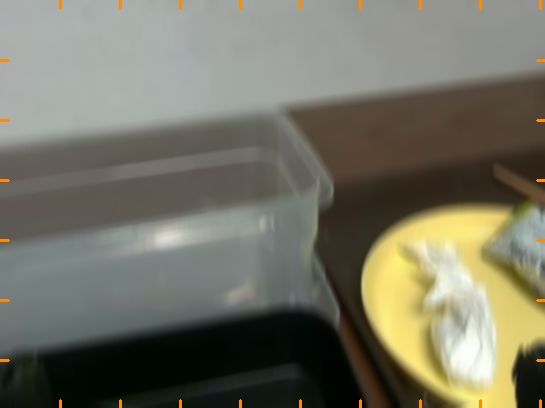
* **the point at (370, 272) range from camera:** 0.328 m
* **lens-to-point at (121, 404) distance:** 0.273 m
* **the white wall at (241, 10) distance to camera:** 0.550 m
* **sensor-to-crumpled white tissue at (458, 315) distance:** 0.284 m
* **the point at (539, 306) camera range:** 0.317 m
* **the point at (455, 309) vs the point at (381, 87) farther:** The point at (381, 87)
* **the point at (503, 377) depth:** 0.273 m
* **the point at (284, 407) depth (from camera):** 0.267 m
